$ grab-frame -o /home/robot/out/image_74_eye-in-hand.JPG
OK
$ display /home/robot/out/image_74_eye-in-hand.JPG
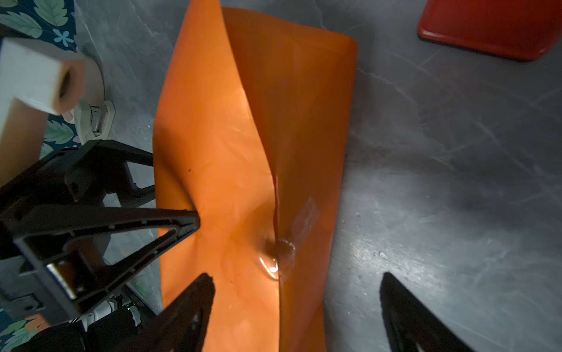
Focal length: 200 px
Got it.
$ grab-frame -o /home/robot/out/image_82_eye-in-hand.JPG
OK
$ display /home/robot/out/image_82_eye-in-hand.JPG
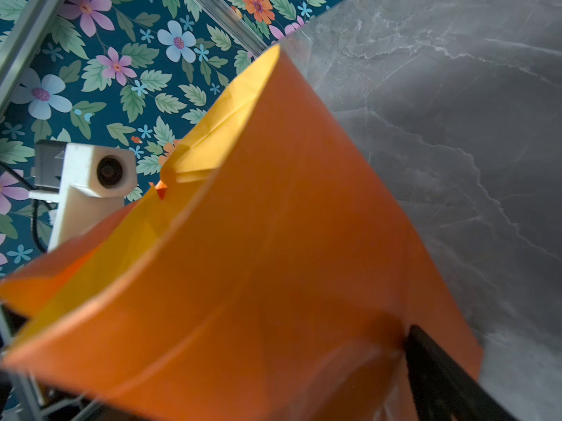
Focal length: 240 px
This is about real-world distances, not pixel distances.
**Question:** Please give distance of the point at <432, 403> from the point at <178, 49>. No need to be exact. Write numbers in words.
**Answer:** seventy-eight centimetres

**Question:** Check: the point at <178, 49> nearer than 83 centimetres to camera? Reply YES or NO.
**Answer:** YES

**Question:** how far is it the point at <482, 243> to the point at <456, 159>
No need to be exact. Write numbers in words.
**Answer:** seven centimetres

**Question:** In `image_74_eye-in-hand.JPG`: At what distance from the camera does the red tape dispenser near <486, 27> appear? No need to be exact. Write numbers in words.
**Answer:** ten centimetres

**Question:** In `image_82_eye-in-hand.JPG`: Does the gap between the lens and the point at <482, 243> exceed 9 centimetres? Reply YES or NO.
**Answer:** YES

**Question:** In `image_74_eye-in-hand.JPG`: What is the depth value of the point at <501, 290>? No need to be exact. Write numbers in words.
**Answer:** twelve centimetres

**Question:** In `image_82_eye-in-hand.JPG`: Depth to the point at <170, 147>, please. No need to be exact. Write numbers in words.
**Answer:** sixty-seven centimetres

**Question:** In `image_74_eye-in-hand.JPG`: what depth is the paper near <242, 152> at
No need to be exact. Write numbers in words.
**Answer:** ten centimetres

